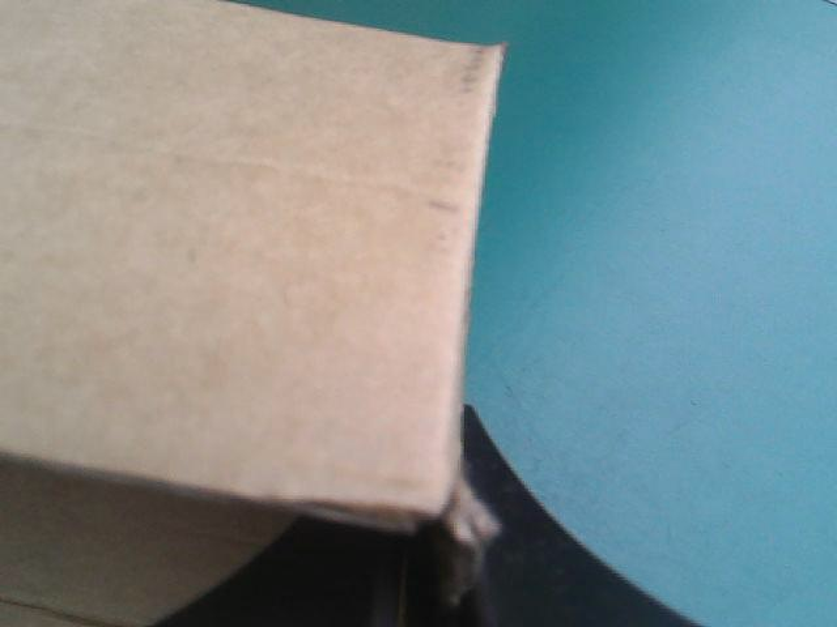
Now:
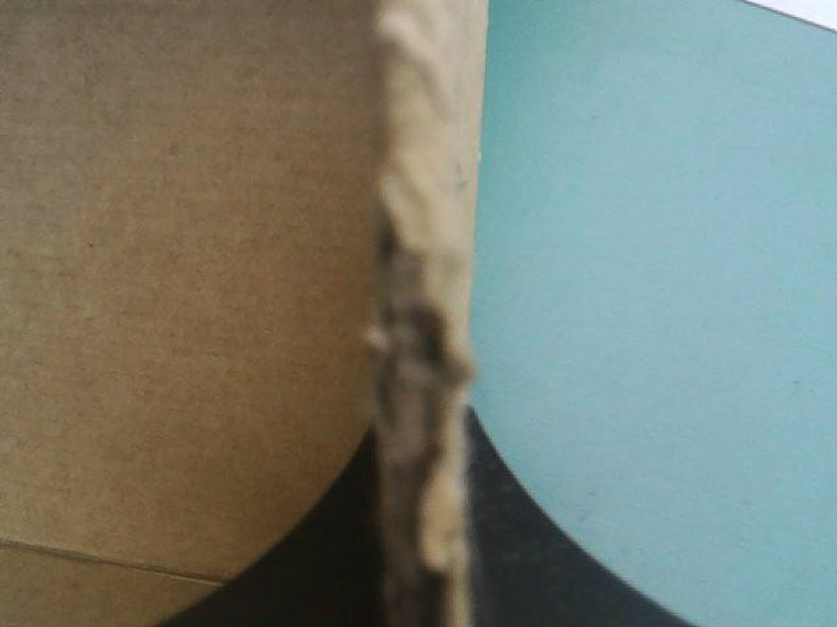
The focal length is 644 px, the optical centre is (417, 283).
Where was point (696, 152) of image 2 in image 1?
[789, 89]
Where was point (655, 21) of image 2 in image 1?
out of view
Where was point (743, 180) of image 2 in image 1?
[835, 119]
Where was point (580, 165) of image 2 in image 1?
[671, 81]
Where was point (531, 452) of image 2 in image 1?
[598, 321]
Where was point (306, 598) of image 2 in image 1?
on the gripper
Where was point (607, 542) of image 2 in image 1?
[676, 422]
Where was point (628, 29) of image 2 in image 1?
out of view
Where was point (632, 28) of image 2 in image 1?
out of view
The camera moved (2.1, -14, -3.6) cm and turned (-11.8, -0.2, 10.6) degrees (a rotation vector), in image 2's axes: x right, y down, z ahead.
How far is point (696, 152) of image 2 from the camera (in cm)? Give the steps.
Same point in image 1: (789, 89)
Lens distortion: small
Corrected for the turn = (789, 89) rotated by (11.8, 0.2, -10.6) degrees = (771, -143)
Disparity in y = -143 - 152 = -295 px
Pixels from centre = -143 - 283 = -426 px
Depth = (focal length * move down - pixels from centre * move ahead) / disparity = (644 * (-14) - (-426) * (-3.6)) / (-295) = (-9016 - 1533.6) / (-295) = -10549.6 / (-295) = 35.8 cm
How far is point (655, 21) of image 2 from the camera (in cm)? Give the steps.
Same point in image 1: out of view, so can't triangulate
Depth: about 38.9 cm
